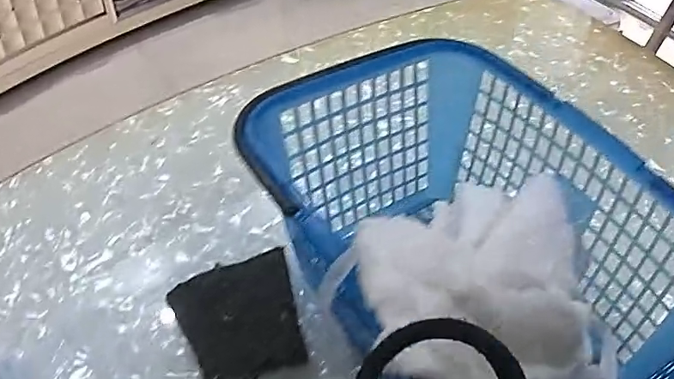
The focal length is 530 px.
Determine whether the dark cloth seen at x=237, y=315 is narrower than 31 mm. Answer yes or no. no
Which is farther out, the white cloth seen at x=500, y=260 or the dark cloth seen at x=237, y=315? the dark cloth
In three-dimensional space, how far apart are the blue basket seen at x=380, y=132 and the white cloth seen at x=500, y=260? approximately 144 mm
